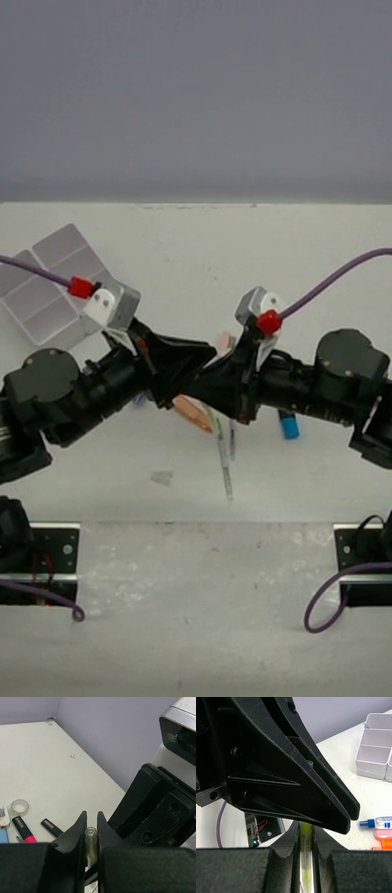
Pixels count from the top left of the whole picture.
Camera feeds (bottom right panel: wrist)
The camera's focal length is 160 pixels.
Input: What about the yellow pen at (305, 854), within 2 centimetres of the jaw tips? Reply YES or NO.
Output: NO
